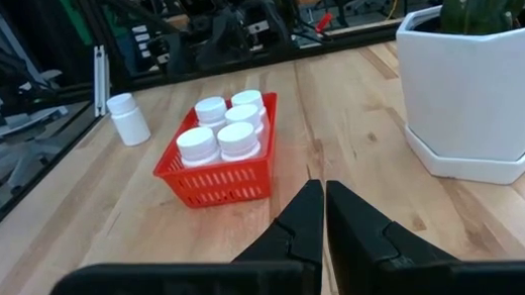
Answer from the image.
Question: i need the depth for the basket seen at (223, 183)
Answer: Depth: 0.315 metres.

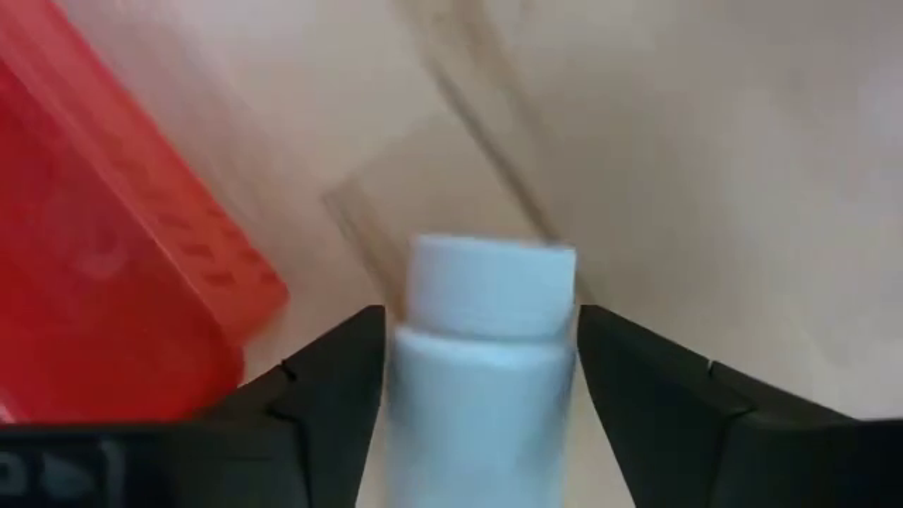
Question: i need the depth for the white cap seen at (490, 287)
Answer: Depth: 0.096 metres.

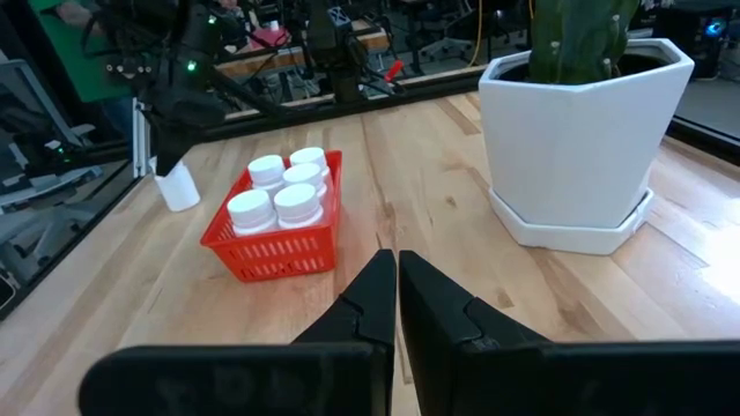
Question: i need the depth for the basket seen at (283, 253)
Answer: Depth: 0.315 metres.

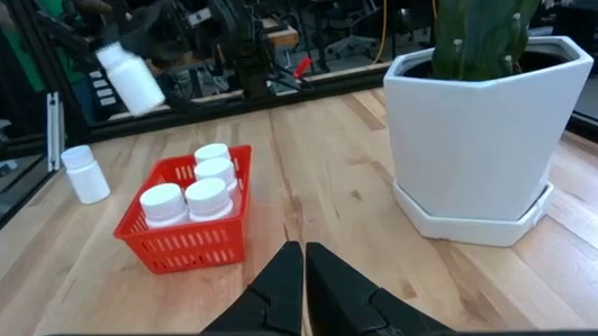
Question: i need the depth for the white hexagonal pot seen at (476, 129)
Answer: Depth: 0.245 metres.

